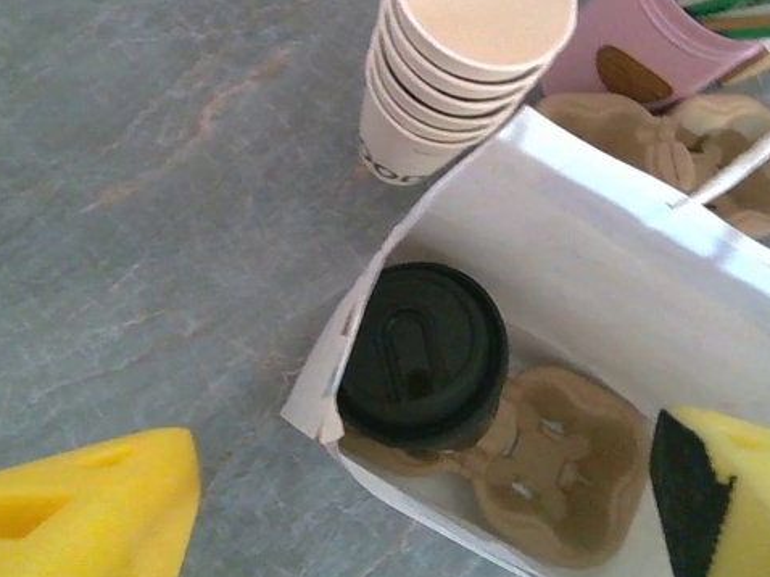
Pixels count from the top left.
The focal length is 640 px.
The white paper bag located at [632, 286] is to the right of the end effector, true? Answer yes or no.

Yes

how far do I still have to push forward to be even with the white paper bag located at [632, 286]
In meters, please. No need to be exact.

About 0.15m

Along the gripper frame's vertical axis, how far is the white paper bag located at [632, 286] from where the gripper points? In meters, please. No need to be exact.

Down by 0.07m

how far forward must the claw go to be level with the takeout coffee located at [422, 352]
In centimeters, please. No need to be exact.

About 16cm

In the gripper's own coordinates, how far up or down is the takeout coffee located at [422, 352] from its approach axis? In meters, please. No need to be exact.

Down by 0.11m

